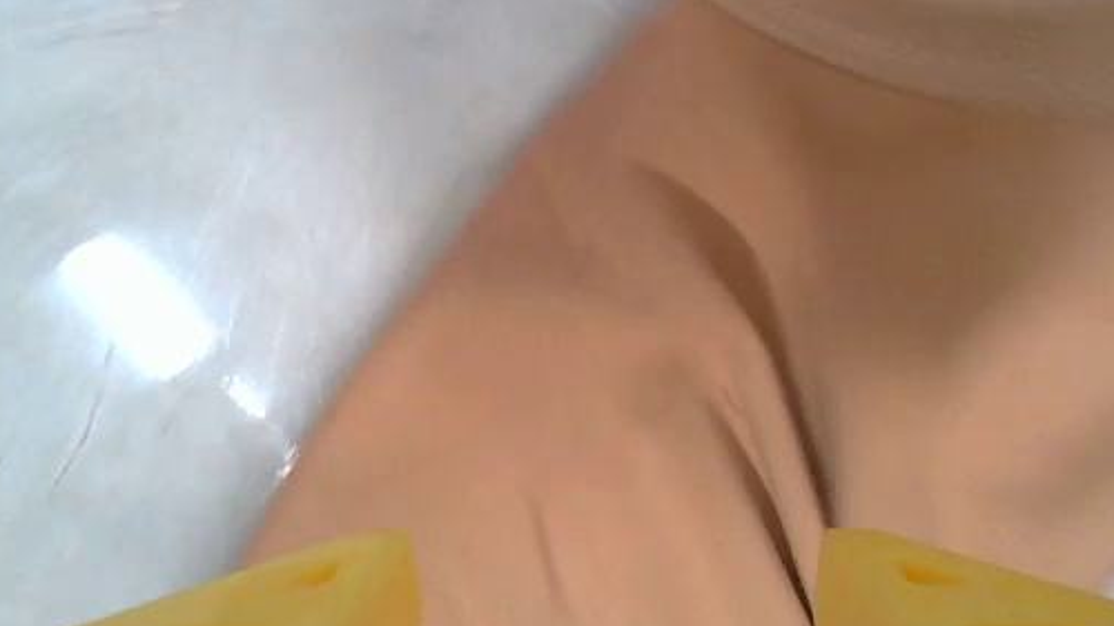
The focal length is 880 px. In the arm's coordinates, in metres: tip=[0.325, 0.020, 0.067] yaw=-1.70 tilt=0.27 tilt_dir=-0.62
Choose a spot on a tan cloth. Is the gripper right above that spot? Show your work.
Tan cloth: pixel (941, 263)
Where the gripper would land: (574, 397)
Offset right in the image: about 0.059 m
Offset up in the image: about 0.021 m
Image right, in the arm's axes = (cos(yaw), sin(yaw)) = (cos(-1.70), sin(-1.70)) = (-0.129, -0.992)
Image up, in the arm's axes = (-sin(yaw), cos(yaw)) = (0.992, -0.129)
Move = offset right * image right + offset up * image up = 0.059 * (-0.129, -0.992) + 0.021 * (0.992, -0.129) = (0.013, -0.061) m
New position = tip + move = (0.325, 0.020) + (0.013, -0.061) = (0.338, -0.041) m
Distance to move = sqrt(0.013^2 + (-0.061)^2) = 0.062 m
Lined up (within 0.02 m)? 0.062 >= 0.02, so no
